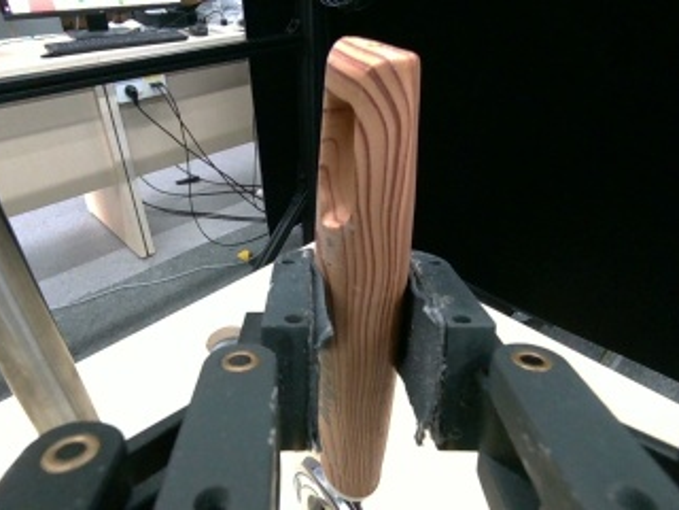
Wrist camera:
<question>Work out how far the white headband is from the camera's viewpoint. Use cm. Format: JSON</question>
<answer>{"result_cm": null}</answer>
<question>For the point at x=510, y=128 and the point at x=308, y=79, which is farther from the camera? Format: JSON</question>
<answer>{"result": "point at x=308, y=79"}</answer>
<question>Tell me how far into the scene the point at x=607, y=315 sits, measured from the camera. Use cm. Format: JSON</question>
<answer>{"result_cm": 118.9}</answer>
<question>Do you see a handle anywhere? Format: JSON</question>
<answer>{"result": true}</answer>
